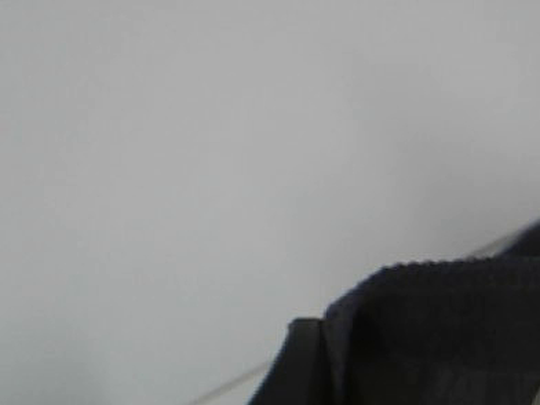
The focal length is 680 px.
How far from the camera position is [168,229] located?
19.31 inches

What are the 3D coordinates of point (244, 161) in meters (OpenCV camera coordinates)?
(-0.018, -0.030, 0.498)

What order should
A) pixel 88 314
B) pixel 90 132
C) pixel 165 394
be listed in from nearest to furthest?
pixel 165 394
pixel 88 314
pixel 90 132

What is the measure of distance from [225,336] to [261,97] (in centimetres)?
19.2

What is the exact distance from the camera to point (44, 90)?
62.2cm

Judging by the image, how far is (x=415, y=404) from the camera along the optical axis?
0.285 feet

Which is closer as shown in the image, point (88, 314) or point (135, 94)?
point (88, 314)

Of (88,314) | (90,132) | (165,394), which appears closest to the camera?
(165,394)

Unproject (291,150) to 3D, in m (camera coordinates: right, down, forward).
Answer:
(0.015, -0.037, 0.488)

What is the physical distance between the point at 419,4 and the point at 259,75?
13.6 centimetres

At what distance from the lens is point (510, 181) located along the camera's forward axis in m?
0.412

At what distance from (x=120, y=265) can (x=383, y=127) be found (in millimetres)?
208

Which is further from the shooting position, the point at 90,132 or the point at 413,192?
the point at 90,132

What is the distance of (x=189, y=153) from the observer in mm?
522

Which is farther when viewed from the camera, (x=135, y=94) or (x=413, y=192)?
(x=135, y=94)

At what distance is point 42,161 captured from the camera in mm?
575

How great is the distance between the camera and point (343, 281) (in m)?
0.420

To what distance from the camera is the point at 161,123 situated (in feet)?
1.802

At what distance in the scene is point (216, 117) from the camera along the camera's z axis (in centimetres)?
53.2

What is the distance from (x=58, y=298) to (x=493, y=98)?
33.1 cm

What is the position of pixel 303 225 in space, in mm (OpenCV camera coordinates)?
(22, 15, 451)

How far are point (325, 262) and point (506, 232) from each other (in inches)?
4.44

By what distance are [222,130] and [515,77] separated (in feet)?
0.714
